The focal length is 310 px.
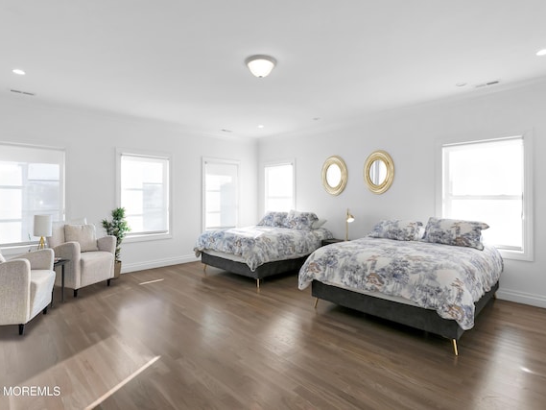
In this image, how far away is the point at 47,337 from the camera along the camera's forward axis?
2.81 m

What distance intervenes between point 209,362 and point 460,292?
209 centimetres

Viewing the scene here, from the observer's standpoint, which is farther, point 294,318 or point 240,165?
point 240,165

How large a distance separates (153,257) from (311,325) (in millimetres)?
3576

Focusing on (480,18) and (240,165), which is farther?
(240,165)

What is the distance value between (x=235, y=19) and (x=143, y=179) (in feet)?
12.7

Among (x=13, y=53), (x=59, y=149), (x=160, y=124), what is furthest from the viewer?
(x=160, y=124)

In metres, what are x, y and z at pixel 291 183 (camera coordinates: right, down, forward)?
(0.39, -0.45, 6.58)

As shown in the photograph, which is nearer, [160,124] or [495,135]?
[495,135]

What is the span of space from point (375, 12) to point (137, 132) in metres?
4.41

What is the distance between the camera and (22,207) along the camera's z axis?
4299 mm

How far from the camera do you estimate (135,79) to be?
357cm

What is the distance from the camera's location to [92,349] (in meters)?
2.58

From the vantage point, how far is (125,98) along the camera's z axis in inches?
167

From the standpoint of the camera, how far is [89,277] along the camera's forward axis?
4.04 m

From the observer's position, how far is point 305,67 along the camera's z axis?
129 inches

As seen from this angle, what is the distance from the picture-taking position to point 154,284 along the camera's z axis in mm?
4554

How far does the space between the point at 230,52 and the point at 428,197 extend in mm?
3400

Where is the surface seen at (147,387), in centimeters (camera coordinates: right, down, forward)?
(-86, 124, 209)

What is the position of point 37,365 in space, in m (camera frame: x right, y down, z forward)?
(-1.80, 1.23, 2.35)

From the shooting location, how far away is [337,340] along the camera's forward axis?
2800mm

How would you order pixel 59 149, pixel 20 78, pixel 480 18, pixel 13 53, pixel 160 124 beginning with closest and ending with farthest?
pixel 480 18, pixel 13 53, pixel 20 78, pixel 59 149, pixel 160 124

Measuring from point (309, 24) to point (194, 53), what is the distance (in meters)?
1.16
